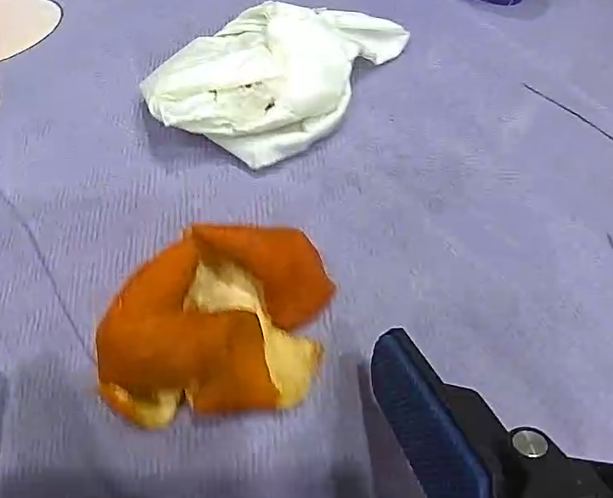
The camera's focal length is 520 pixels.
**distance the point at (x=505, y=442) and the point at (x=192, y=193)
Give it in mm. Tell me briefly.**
approx 113 mm

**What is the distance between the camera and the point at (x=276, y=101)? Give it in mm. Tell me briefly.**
Close to 153 mm.

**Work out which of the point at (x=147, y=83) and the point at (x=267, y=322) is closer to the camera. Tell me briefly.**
Closer: the point at (x=267, y=322)

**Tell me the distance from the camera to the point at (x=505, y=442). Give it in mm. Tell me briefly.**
Approximately 81 mm.

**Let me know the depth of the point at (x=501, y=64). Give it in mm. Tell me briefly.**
210 mm, roughly.

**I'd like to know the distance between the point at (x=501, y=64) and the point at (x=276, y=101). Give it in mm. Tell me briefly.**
Looks like 119 mm.

